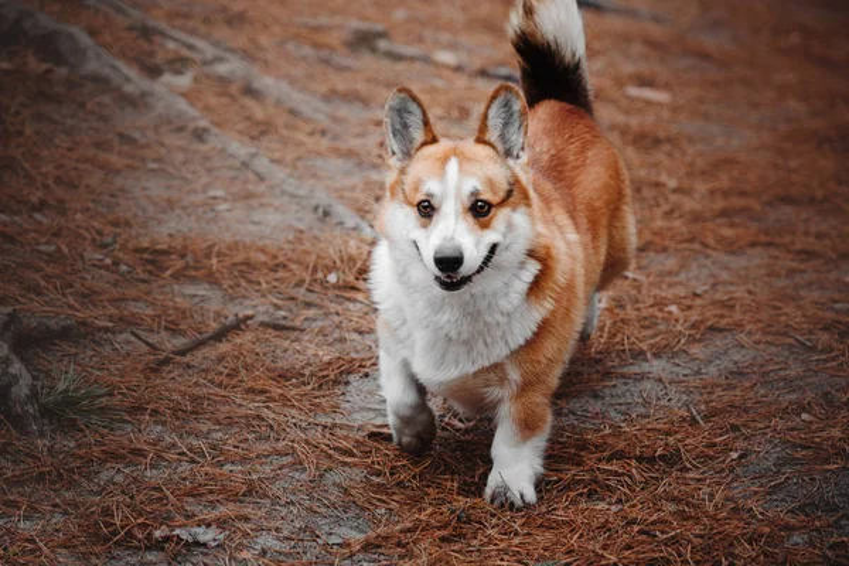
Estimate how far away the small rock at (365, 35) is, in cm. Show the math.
Edges: (347, 36), (389, 36)
Physical size ≈ 39.6 cm
Size in pixels = 389 − 347 = 42 px
Focal length ≈ 790 px
Depth = focal length × physical size ÷ size in pixels = 790 × 39.6 ÷ 42 = 744.9 cm
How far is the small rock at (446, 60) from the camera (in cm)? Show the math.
Edges: (431, 54), (461, 64)
Physical size ≈ 29.1 cm
Size in pixels = √((461 − 431)² + (64 − 54)²) = 32 px
Depth = focal length × physical size ÷ size in pixels = 790 × 29.1 ÷ 32 = 718.4 cm
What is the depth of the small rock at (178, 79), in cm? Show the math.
Edges: (157, 80), (193, 78)
Physical size ≈ 27.3 cm
Size in pixels = √((193 − 157)² + (80 − 78)²) = 36 px
Depth = focal length × physical size ÷ size in pixels = 790 × 27.3 ÷ 36 = 599.1 cm
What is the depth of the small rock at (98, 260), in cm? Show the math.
Edges: (85, 259), (112, 259)
Physical size ≈ 13.0 cm
Size in pixels = 112 − 85 = 27 px
Depth = focal length × physical size ÷ size in pixels = 790 × 13.0 ÷ 27 = 380.4 cm
